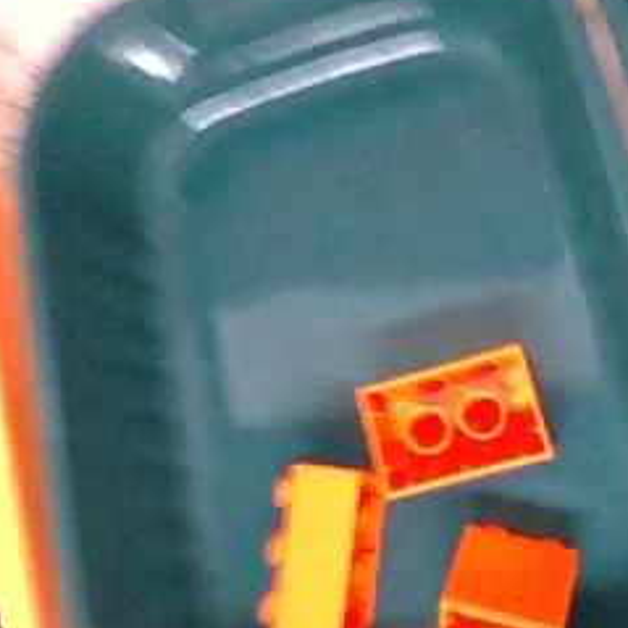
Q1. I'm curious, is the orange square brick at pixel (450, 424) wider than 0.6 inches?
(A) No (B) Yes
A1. B

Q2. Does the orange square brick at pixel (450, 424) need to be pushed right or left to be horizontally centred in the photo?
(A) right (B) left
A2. B

